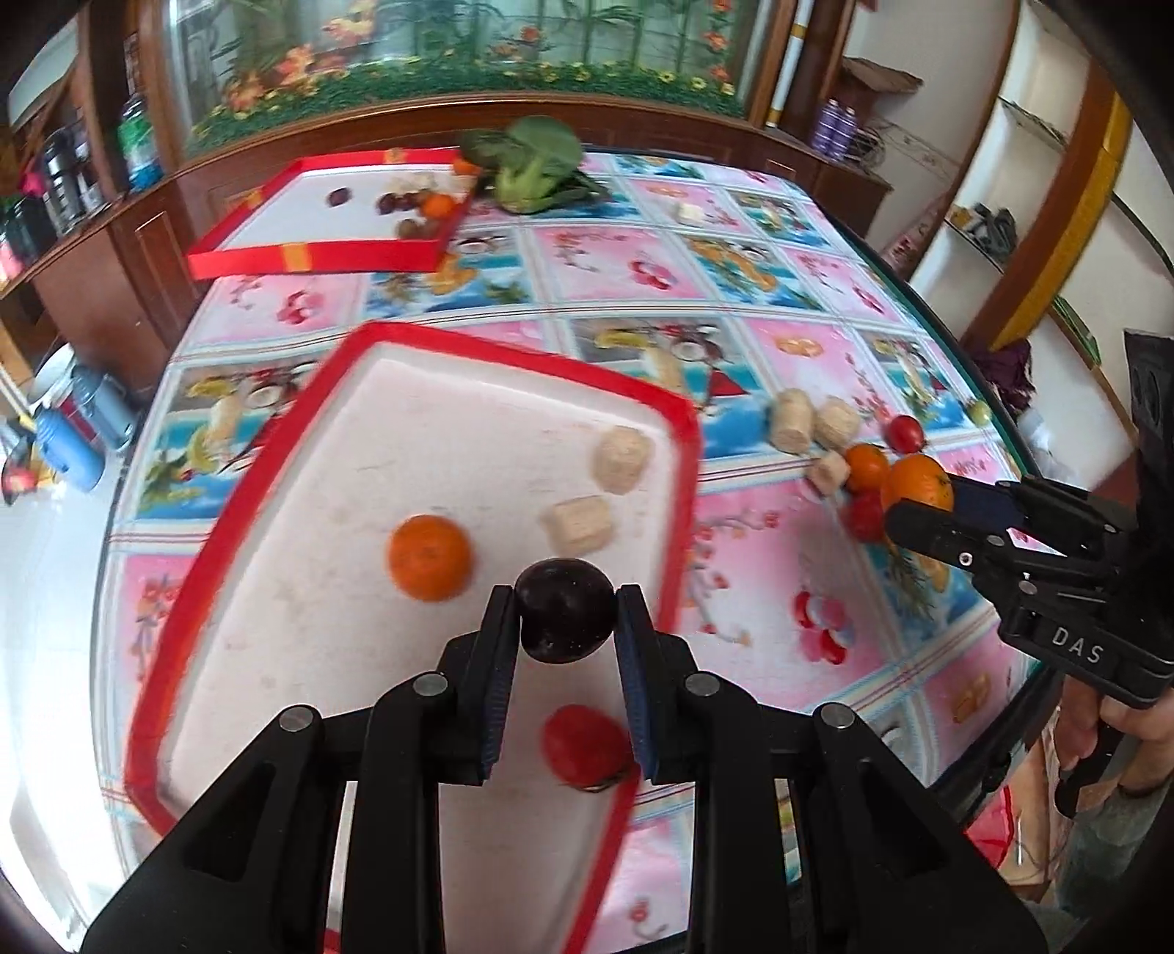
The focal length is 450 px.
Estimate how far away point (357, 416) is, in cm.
23.7
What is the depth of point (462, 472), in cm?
22.5
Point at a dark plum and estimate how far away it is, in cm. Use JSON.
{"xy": [563, 618], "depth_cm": 10.8}
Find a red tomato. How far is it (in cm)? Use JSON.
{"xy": [584, 742], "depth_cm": 14.2}
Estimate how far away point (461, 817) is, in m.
0.139
